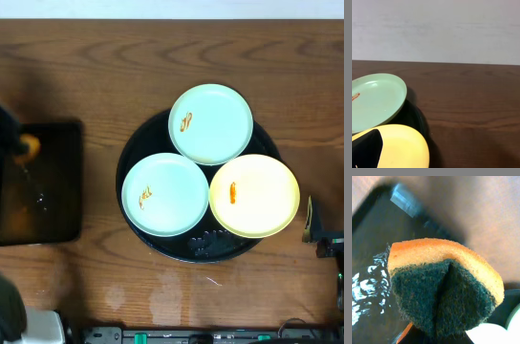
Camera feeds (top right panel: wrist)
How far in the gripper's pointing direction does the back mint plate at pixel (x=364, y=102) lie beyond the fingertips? 23.2 centimetres
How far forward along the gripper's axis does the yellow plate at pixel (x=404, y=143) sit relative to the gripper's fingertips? 11.6 centimetres
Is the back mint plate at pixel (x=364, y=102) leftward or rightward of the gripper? left
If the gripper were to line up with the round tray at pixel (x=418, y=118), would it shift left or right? left
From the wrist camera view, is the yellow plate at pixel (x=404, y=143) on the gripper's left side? yes
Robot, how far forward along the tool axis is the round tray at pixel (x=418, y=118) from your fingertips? 18.3 centimetres
